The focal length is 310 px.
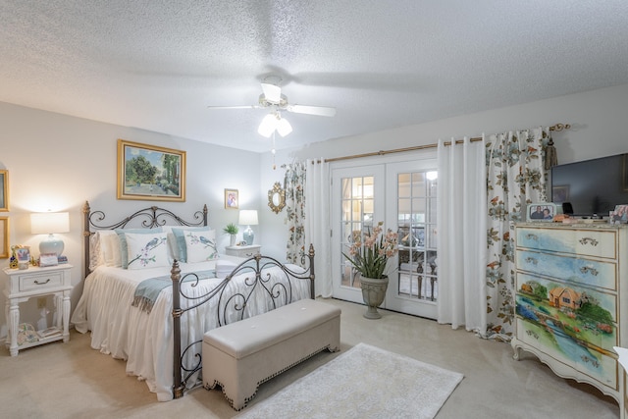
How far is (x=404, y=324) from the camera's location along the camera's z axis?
3.75 m

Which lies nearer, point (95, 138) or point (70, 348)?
point (70, 348)

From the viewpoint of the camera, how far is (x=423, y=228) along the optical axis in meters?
4.00

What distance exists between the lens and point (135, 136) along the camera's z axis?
4152 millimetres

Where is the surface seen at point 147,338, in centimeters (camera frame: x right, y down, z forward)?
(-132, 102, 242)

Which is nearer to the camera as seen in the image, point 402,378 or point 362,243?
point 402,378

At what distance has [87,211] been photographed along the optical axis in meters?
3.71

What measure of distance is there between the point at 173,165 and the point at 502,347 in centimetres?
472

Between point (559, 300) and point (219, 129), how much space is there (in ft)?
13.5

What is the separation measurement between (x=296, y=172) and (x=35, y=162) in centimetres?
331

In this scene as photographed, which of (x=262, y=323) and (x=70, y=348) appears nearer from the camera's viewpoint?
(x=262, y=323)

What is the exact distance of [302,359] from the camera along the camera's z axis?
8.58ft

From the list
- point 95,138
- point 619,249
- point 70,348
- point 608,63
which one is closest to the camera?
point 619,249

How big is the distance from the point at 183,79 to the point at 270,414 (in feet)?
8.83

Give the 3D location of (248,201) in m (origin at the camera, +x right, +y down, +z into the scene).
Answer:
(-1.20, -0.14, 5.62)

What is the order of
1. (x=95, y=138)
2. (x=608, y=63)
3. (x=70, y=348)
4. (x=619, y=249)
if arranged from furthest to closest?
(x=95, y=138), (x=70, y=348), (x=608, y=63), (x=619, y=249)

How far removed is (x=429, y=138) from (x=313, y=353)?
9.50ft

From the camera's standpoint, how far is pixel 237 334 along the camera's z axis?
2.29 m

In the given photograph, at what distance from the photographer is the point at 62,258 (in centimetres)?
334

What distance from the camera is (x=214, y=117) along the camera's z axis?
12.1 feet

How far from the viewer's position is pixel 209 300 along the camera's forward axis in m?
2.55

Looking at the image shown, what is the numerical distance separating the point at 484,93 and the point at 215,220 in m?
4.14

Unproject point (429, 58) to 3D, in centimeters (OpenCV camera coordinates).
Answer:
(87, -114, 231)
